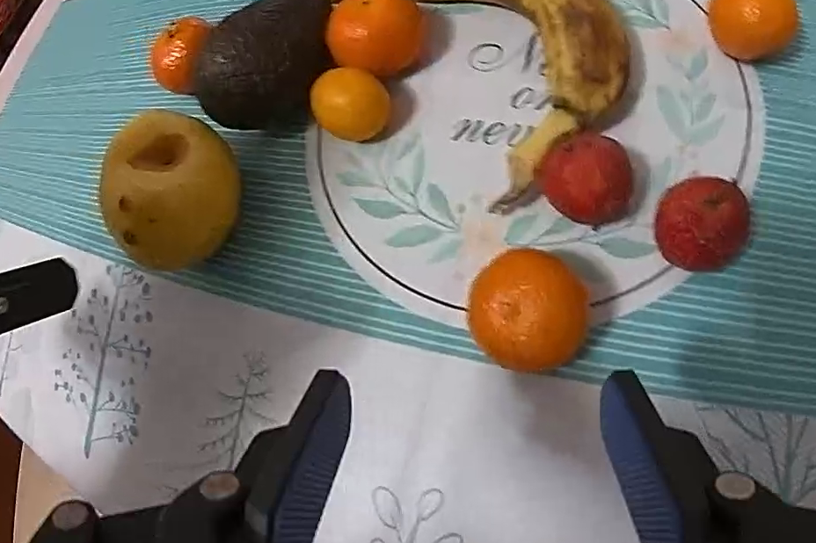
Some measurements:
To get the avocado over to the orange at pixel (528,308), would it have to go right or left in the image?
right
Based on the photo, is the orange at pixel (528,308) too wide to grip with fingers that open to 1.6 cm?
yes
in the image, relative to the yellow pear, is the orange at pixel (528,308) left or right?
right
On the screen, to get to the yellow pear, which vertical direction does the avocado need to take?
down
In this photo, which way must the yellow pear travel vertically to reach the orange at pixel (528,308): up or down?
down
Imagine someone sliding the avocado over to the banana. Right or left, in the image?
right
